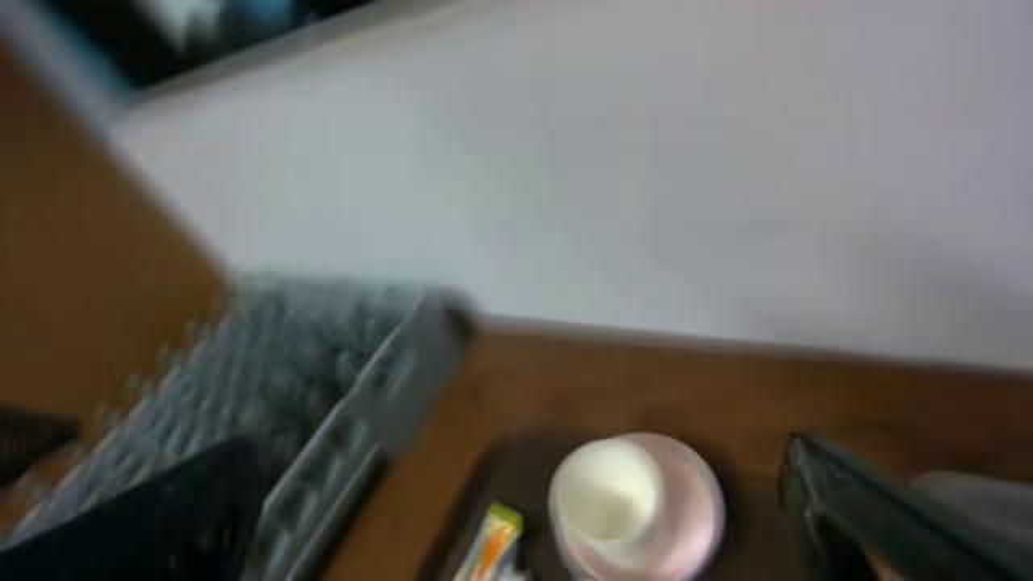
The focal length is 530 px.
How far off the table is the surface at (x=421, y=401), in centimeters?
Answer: 2 cm
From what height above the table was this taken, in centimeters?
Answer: 44 cm
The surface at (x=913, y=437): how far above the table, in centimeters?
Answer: 0 cm
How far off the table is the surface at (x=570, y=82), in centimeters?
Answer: 29 cm
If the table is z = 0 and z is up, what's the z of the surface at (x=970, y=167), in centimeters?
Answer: 19 cm
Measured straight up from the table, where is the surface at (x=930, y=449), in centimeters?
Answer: 0 cm
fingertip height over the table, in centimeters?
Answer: 35 cm
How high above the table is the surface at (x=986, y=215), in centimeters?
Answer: 15 cm
